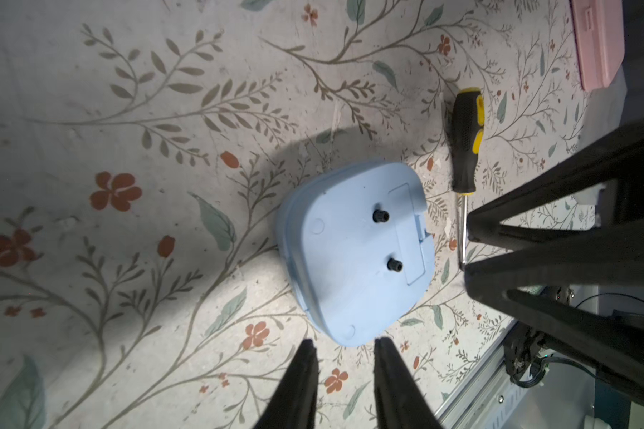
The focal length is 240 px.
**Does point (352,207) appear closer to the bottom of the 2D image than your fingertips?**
No.

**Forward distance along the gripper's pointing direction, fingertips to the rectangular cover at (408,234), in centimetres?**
About 5.9 centimetres, forward only.

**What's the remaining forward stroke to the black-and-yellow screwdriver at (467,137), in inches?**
5.6 inches along the approach axis.

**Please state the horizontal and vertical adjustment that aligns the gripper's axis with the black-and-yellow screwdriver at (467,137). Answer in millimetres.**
You'd move 103 millimetres to the right and 52 millimetres up.

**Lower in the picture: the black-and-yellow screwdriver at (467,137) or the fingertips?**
The fingertips are lower in the picture.

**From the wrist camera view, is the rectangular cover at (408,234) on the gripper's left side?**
No

